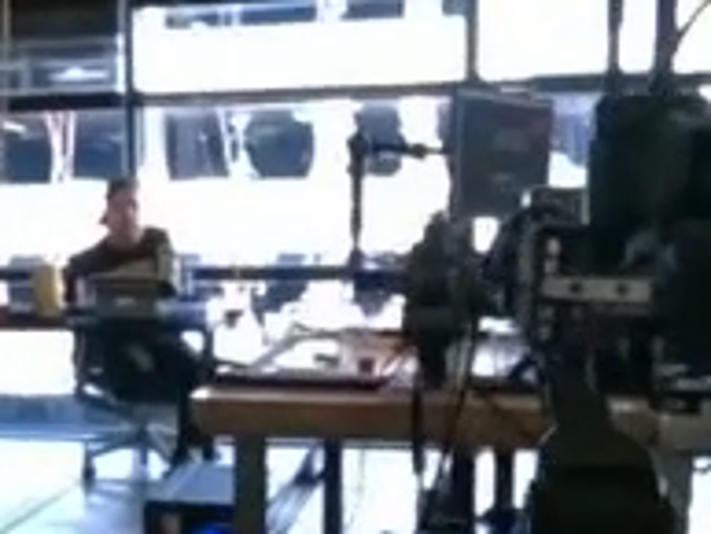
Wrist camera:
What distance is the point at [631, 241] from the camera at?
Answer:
Approximately 0.63 m.
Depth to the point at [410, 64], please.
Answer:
Roughly 4.95 m from the viewpoint.
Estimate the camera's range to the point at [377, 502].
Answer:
Approximately 3.41 m.
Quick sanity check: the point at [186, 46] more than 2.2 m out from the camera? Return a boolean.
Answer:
True
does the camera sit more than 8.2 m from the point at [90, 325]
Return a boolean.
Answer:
False
